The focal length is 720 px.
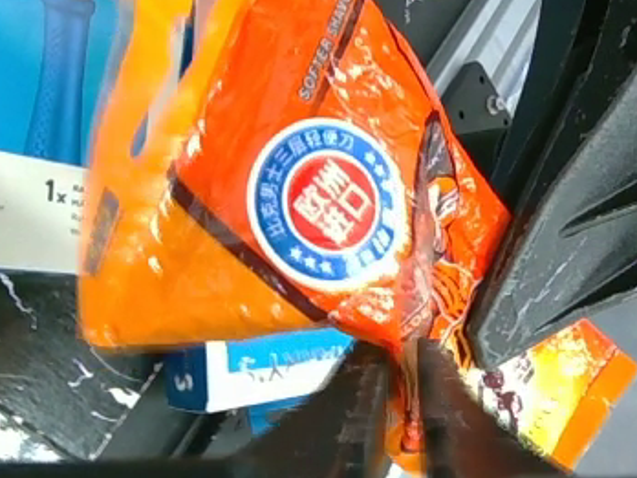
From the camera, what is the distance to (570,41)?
164mm

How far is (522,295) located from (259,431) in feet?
0.704

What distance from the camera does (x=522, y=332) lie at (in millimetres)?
160

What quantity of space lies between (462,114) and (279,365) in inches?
9.57

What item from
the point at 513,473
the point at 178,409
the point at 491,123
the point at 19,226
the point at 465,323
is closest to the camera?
the point at 513,473

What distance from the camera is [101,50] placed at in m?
0.287

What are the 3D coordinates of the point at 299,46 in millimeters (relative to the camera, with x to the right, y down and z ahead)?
(-2, -26, 100)

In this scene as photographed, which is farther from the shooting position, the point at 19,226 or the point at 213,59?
the point at 19,226

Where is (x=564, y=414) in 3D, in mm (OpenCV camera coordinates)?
(64, 46, 178)

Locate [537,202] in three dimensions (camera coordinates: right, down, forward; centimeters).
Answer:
(4.9, -0.8, 15.5)

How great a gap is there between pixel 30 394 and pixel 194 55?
9.54 inches

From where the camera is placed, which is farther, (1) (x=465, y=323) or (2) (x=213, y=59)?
(1) (x=465, y=323)

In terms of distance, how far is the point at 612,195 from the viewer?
0.156 m

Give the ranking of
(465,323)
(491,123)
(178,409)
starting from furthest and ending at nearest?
(491,123) > (178,409) > (465,323)

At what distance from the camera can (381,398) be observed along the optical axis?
11.4 centimetres

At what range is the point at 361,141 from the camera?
109mm

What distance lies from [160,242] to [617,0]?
0.368 ft

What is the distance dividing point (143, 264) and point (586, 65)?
0.122 meters

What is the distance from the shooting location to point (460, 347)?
0.502ft

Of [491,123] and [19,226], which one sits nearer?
[19,226]

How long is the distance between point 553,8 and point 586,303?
7.2 centimetres

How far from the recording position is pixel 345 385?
0.109 m

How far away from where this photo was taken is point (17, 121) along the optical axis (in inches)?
10.42
